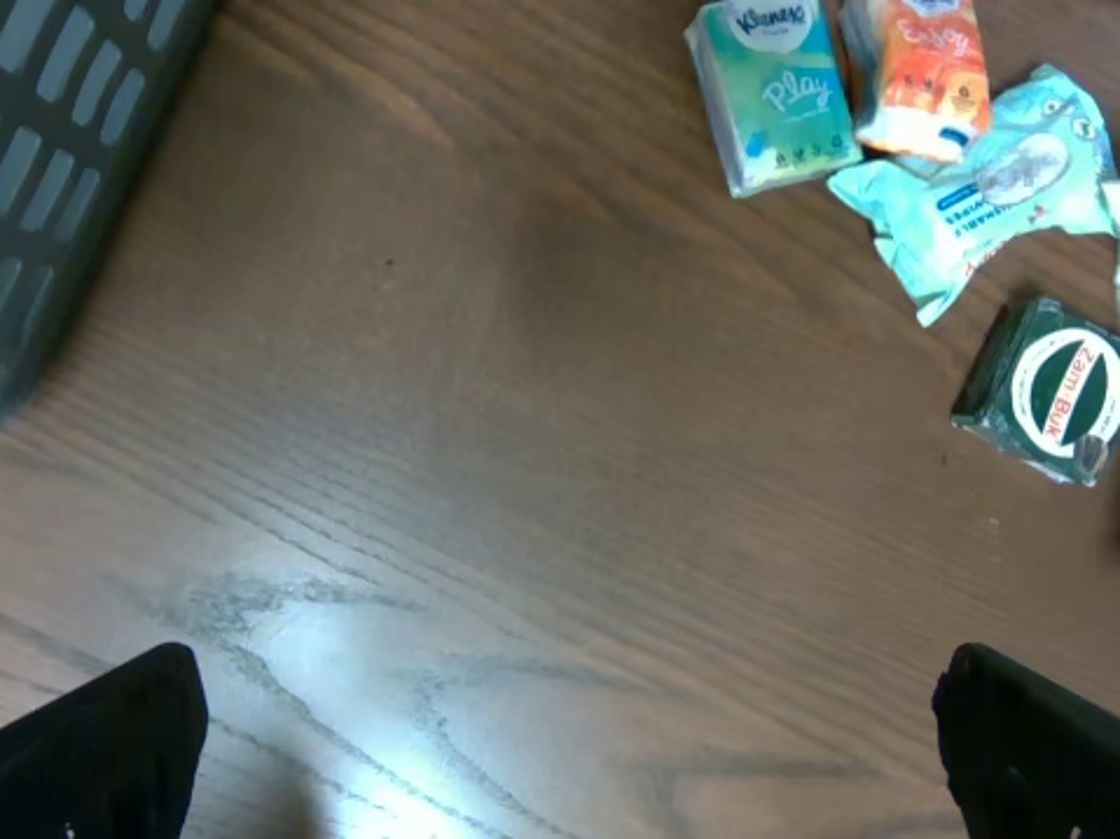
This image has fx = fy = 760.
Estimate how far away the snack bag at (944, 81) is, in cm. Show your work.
Physical size: about 4.7 cm
Opposite edges: (866, 81), (987, 81)
Size in the image = 987 - 866 = 121 px
Depth = focal length * physical size / size in the image = 760 * 4.7 / 121 = 29.5 cm
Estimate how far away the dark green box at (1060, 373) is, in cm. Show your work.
Physical size: about 6.5 cm
Opposite edges: (1017, 453), (1089, 322)
Size in the image = sqrt((1089 - 1017)^2 + (453 - 322)^2) = 149 px
Depth = focal length * physical size / size in the image = 760 * 6.5 / 149 = 33.2 cm
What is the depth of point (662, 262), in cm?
32.5
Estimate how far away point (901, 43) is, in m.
0.288
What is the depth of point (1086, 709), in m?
0.074
